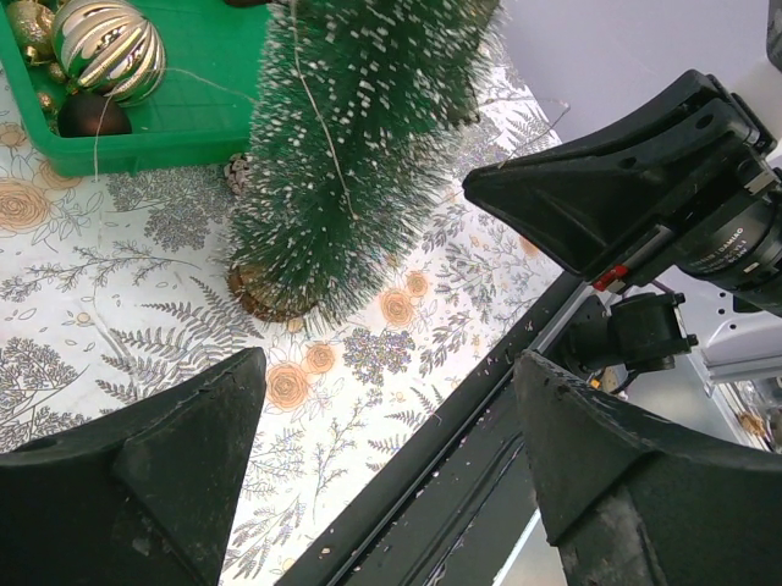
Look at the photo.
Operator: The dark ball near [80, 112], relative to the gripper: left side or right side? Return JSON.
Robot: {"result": "left"}
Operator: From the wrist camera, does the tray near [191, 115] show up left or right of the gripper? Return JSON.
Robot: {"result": "left"}
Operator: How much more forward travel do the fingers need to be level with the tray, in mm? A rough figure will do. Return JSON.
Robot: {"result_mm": 319}
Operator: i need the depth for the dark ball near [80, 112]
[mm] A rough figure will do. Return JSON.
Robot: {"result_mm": 335}
